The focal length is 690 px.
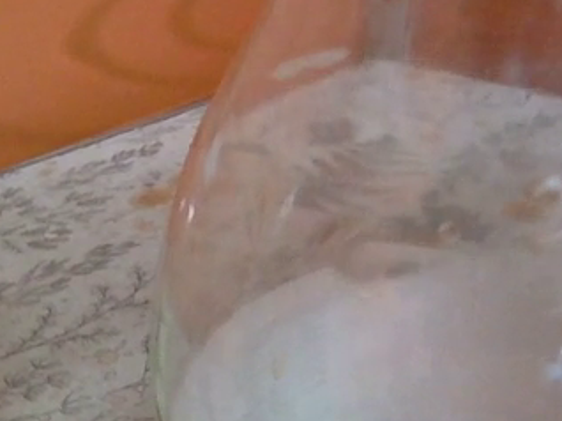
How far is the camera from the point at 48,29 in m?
0.598

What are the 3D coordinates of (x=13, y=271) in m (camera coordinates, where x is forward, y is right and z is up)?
(0.417, -0.154, -0.036)

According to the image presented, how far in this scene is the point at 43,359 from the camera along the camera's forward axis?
342 mm

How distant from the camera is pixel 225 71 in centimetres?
73.6

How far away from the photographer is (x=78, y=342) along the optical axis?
1.153 ft

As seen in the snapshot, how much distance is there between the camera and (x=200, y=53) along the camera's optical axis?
27.94 inches

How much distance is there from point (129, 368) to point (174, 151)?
0.265 m

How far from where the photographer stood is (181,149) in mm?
570

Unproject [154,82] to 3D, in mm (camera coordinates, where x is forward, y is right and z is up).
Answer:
(681, -116, 118)

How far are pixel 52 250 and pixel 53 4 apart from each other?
249mm

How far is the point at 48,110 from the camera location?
616mm

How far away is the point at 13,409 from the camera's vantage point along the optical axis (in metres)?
0.311

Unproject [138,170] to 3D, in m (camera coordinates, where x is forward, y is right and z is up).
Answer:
(0.535, -0.104, 0.028)

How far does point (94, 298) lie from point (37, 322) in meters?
0.032

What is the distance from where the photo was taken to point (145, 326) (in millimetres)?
359
